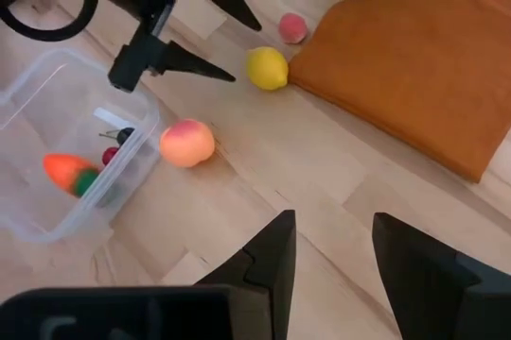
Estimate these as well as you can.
the lemon near [266, 65] in-plane TCP correction: 5 centimetres left, 5 centimetres up
